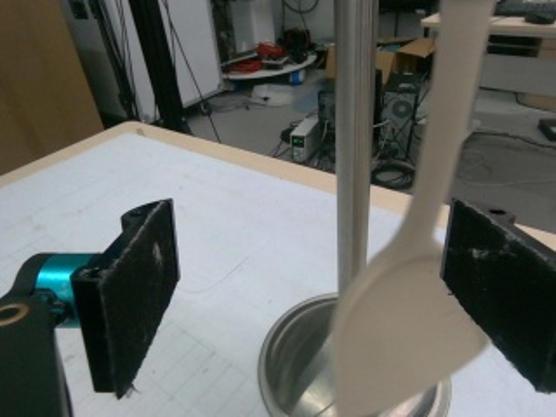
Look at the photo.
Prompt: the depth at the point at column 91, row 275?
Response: Approx. 2.6 in.

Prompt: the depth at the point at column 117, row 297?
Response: Approx. 2.7 in.

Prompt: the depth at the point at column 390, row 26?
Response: Approx. 124.0 in.

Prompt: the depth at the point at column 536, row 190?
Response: Approx. 60.3 in.

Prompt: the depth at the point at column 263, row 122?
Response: Approx. 96.4 in.

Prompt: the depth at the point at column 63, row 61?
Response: Approx. 71.2 in.

